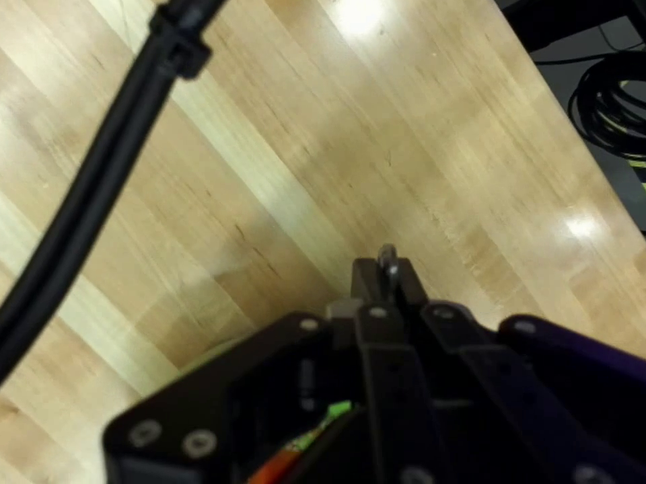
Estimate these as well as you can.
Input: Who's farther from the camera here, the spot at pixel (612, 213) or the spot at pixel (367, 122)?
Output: the spot at pixel (612, 213)
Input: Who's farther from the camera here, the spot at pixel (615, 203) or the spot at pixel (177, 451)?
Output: the spot at pixel (615, 203)
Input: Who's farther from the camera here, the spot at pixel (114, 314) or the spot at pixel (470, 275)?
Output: the spot at pixel (470, 275)
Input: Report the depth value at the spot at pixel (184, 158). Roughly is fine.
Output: 29 centimetres
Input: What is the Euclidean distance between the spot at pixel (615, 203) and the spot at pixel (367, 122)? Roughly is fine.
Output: 20 centimetres
